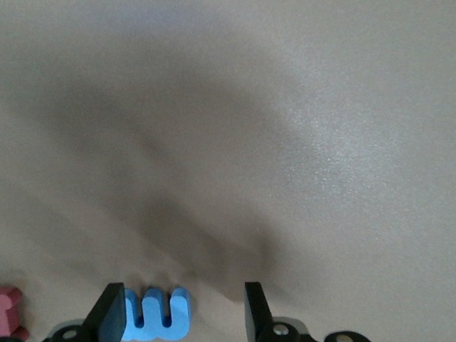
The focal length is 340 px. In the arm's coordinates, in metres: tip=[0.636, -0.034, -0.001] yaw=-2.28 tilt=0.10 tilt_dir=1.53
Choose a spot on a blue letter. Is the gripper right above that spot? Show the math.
Blue letter: pixel (155, 315)
Where the gripper would land: (184, 297)
Offset right in the image ≈ -0.013 m
Offset up in the image ≈ -0.007 m
Image right, in the arm's axes = (cos(yaw), sin(yaw)) = (cos(-2.28), sin(-2.28)) = (-0.651, -0.759)
Image up, in the arm's axes = (-sin(yaw), cos(yaw)) = (0.759, -0.651)
Move = offset right · image right + offset up · image up = -0.013 · (-0.651, -0.759) + (-0.007) · (0.759, -0.651) = (0.003, 0.014) m
New position = tip + move = (0.636, -0.034) + (0.003, 0.014) = (0.639, -0.020) m
Distance to move = √(0.003² + 0.014²) = 0.014 m
Lined up (within 0.02 m)? 0.014 < 0.02, so yes
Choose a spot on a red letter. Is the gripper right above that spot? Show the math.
Red letter: pixel (3, 308)
Where the gripper would land: (184, 297)
Offset right in the image ≈ -0.090 m
Offset up in the image ≈ -0.007 m
Image right, in the arm's axes = (cos(yaw), sin(yaw)) = (cos(-2.28), sin(-2.28)) = (-0.651, -0.759)
Image up, in the arm's axes = (-sin(yaw), cos(yaw)) = (0.759, -0.651)
Move = offset right · image right + offset up · image up = -0.090 · (-0.651, -0.759) + (-0.007) · (0.759, -0.651) = (0.053, 0.073) m
New position = tip + move = (0.636, -0.034) + (0.053, 0.073) = (0.689, 0.039) m
Distance to move = √(0.053² + 0.073²) = 0.090 m
Lined up (within 0.02 m)? 0.090 ≥ 0.02, so no
